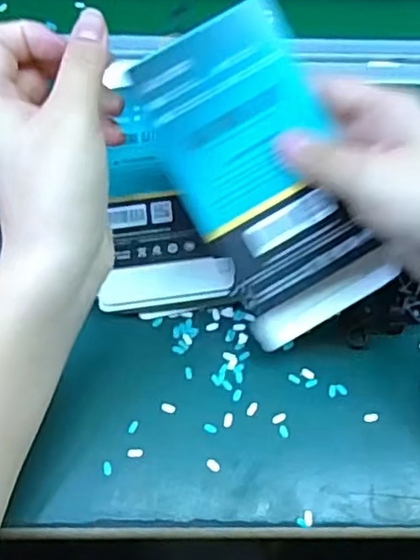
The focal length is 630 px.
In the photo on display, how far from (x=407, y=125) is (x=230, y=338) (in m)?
0.150

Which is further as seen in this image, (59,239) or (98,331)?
(98,331)

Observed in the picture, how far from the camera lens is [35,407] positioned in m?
0.293

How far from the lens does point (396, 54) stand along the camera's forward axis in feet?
1.540

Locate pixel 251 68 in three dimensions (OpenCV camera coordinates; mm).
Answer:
(20, -101, 309)

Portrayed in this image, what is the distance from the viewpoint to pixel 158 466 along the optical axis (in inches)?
12.95

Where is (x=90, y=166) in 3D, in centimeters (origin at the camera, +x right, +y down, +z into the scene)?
(-5.2, -4.9, 27.9)

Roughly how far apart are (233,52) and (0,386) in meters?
0.189

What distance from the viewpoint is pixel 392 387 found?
0.348 m

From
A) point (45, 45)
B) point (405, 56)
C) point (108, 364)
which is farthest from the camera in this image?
point (405, 56)

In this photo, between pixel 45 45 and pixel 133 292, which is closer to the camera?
pixel 45 45

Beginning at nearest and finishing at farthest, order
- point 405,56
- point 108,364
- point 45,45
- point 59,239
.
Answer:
point 59,239 < point 45,45 < point 108,364 < point 405,56

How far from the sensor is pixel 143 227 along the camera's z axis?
0.375 meters

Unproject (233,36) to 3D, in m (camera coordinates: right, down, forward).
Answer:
(0.011, -0.115, 0.307)

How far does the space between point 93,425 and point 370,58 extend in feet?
1.066

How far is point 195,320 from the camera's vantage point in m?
0.365

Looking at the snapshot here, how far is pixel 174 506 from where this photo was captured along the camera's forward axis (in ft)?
1.048

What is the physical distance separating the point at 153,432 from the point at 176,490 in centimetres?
3.3

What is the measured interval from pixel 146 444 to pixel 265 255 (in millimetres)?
119

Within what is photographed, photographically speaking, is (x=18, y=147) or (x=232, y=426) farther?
(x=232, y=426)

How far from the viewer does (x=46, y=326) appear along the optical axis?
27.9 centimetres

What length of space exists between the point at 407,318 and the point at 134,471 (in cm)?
17.8

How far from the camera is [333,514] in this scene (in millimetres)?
317
